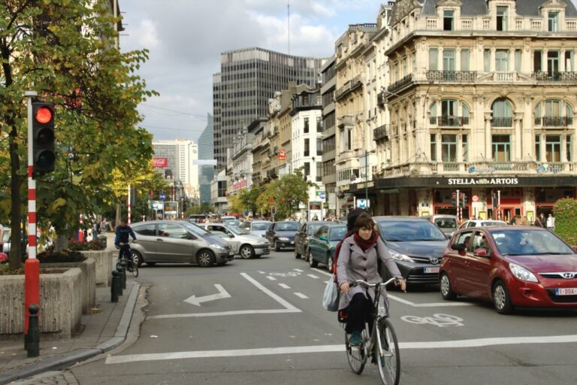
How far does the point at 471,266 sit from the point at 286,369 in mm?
6396

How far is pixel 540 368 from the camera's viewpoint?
7.99m

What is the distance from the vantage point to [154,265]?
29.2m

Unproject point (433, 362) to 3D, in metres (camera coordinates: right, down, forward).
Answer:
(1.64, 1.93, 8.41)

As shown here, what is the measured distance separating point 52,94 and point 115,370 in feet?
16.7

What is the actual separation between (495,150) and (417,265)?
44.0 meters

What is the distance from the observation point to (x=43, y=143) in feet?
30.5

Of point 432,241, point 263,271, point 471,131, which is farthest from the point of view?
point 471,131

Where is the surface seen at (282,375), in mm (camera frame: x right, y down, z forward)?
(-68, 1941, 7848)

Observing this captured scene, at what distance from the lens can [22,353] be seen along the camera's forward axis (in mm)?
9195

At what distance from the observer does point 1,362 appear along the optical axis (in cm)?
864

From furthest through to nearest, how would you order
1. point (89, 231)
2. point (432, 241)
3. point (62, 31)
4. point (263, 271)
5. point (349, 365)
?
point (89, 231), point (263, 271), point (432, 241), point (62, 31), point (349, 365)

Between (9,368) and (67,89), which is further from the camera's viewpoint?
(67,89)

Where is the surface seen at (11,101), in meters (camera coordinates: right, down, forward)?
(-4.03, -1.33, 10.77)

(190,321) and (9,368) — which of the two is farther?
(190,321)

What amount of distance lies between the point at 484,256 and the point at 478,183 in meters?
44.8

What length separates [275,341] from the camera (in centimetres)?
1009

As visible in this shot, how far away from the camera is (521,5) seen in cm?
5978

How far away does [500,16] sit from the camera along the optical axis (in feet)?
192

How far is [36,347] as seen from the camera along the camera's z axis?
8.92m

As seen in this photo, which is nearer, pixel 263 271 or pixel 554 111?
pixel 263 271

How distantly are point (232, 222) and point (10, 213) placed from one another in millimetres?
42192

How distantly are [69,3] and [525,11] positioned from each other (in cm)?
5455
